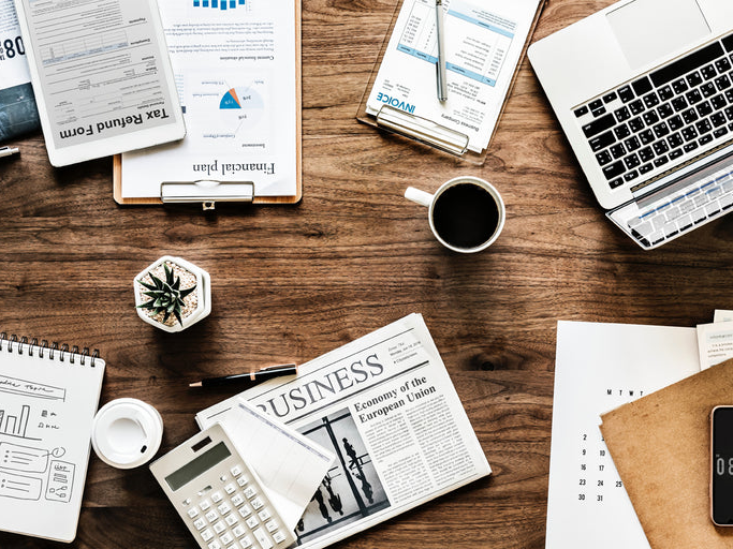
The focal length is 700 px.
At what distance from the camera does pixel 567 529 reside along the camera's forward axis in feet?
3.20

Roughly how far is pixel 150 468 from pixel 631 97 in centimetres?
82

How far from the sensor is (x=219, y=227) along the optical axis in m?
0.99

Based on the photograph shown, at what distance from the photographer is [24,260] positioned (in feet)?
3.30

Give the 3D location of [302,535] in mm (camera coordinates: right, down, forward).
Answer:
(-90, 366, 989)

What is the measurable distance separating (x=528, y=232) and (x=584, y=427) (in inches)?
11.1

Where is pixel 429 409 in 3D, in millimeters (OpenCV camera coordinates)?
(89, 188, 983)

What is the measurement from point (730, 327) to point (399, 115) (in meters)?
0.54

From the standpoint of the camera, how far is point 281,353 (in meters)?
0.99

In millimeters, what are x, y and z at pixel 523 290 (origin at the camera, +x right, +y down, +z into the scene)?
(218, 22, 976)

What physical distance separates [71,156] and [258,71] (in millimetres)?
286

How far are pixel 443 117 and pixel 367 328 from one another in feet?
1.02

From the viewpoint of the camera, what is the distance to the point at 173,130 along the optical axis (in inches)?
38.7

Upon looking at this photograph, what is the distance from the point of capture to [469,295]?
3.21 feet

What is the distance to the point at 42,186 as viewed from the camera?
1004mm

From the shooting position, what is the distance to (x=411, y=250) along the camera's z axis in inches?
38.6

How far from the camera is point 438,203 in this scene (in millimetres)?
933

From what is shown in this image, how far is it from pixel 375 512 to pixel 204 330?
0.35m
